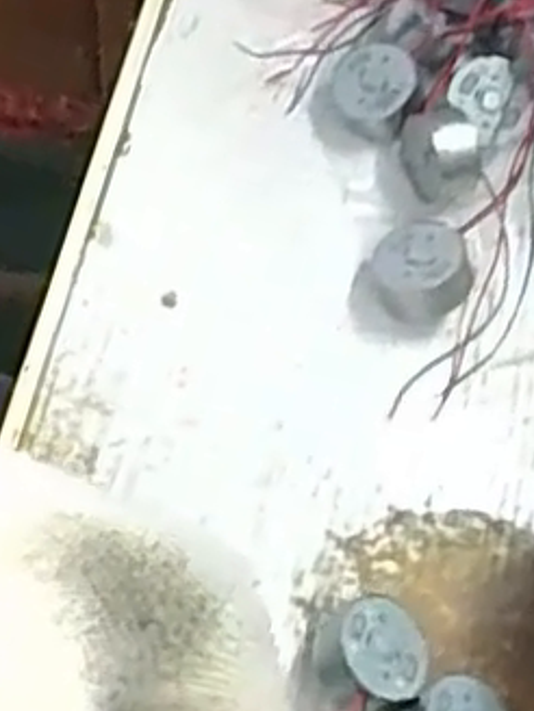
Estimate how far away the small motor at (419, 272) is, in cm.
33.4
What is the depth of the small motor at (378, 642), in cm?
29.2
